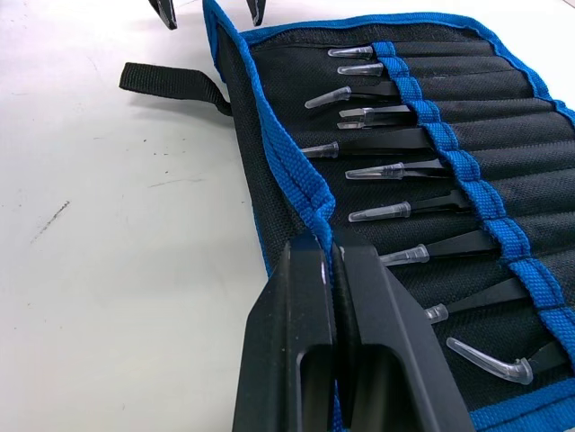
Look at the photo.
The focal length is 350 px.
The image puts point (394, 50) at a depth of 7.8 inches.
Relative to the camera, point (83, 57) sits at a depth of 8.1 inches.
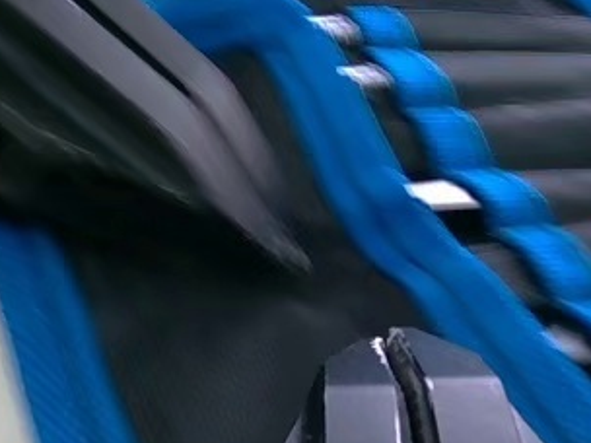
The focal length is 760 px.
The image puts point (8, 356) at a depth of 4.0 inches.
Relative to the camera, point (115, 191) sits at a depth of 4.3 inches.
